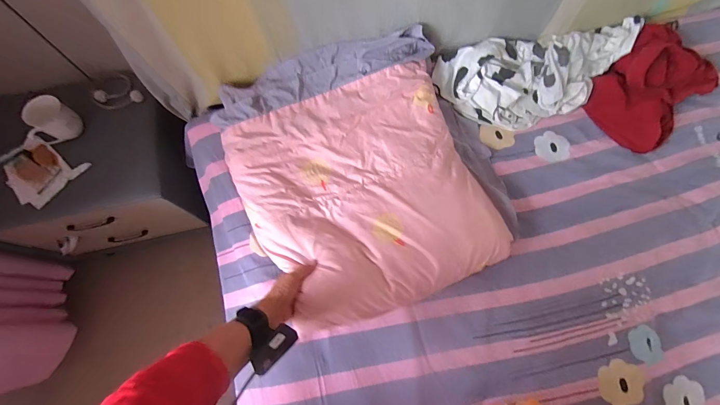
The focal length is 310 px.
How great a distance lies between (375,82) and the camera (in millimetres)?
670

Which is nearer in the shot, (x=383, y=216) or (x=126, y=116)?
(x=383, y=216)

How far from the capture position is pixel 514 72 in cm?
74.0

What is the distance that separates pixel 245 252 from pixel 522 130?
0.710m

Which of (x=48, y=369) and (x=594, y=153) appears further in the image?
(x=48, y=369)

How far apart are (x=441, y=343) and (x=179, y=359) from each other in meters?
0.463

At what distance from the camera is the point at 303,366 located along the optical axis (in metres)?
0.596

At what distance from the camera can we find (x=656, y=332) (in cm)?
64.0

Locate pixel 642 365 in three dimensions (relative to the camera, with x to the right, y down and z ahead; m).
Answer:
(0.552, 0.318, 0.610)

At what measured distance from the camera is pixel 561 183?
0.731m

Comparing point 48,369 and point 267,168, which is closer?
point 267,168

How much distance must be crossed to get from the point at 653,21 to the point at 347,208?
36.52 inches

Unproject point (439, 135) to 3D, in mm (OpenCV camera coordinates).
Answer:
(175, -148, 687)

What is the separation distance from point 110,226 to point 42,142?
0.240m

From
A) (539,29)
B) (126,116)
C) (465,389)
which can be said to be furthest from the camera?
(126,116)

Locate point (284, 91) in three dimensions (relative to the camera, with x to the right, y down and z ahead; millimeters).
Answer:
(-159, -235, 659)

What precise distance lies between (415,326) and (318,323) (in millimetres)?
208

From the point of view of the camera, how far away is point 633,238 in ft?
2.207

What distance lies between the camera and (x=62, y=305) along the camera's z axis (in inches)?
38.37

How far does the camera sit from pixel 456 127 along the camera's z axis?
2.445ft

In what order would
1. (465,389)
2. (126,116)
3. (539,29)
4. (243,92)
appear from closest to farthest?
(465,389) < (243,92) < (539,29) < (126,116)

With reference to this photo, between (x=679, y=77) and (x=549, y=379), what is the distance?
74.9cm

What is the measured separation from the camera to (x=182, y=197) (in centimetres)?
101.3
